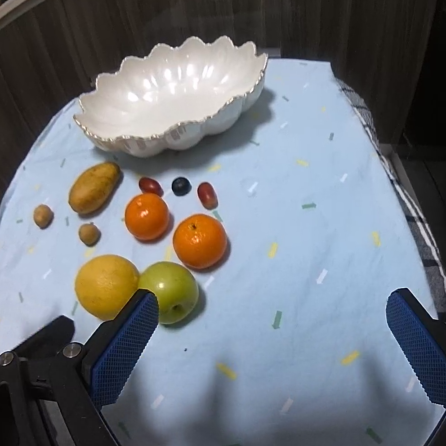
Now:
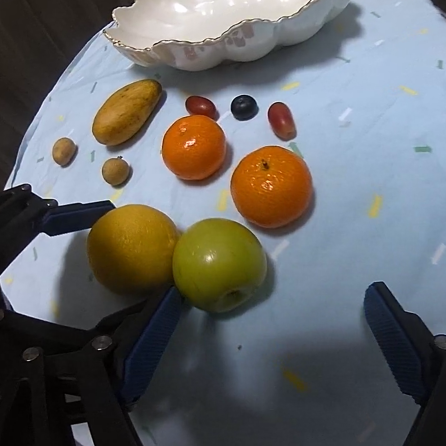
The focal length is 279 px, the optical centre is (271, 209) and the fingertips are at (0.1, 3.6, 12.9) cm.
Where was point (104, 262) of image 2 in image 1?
[89, 293]
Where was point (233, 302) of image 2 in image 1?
[177, 315]
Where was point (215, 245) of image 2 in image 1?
[164, 275]
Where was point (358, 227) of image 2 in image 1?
[261, 264]
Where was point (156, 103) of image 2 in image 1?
[116, 181]
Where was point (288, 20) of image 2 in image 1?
[211, 119]
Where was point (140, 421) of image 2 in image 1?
[115, 419]
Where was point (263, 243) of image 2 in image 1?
[196, 278]
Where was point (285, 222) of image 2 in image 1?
[210, 264]
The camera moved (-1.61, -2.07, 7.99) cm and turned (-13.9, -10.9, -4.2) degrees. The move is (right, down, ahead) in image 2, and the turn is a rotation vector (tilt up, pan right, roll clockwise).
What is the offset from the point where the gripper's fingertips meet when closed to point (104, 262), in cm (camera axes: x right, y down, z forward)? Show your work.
Same point in image 1: (89, 293)
Lens distortion: too large to triangulate
Estimated depth ≈ 13.0 cm
Right of the camera ≈ -9.1 cm
Down from the camera ≈ 2.9 cm
From the fingertips = (right, down, depth) - fingertips = (-9.1, 2.9, 13.0) - (0.1, 3.6, 12.9) = (-9.2, -0.7, 0.1) cm
Would closing now pinch that exact spot? no
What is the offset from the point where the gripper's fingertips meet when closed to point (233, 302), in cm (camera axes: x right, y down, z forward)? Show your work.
Same point in image 1: (177, 315)
Lens distortion: too large to triangulate
Estimated depth ≈ 13.3 cm
Right of the camera ≈ -1.9 cm
Down from the camera ≈ 4.6 cm
From the fingertips = (right, down, depth) - fingertips = (-1.9, 4.6, 13.3) - (0.1, 3.6, 12.9) = (-2.0, 1.0, 0.4) cm
Would closing now pinch that exact spot? maybe
